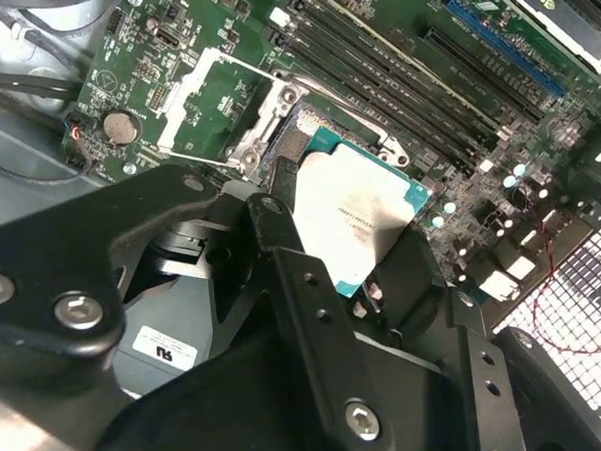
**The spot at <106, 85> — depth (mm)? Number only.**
266

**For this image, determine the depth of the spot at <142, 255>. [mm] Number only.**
100

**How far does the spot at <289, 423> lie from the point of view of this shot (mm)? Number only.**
65

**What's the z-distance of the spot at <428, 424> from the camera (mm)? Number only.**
75

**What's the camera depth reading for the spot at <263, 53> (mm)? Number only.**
254

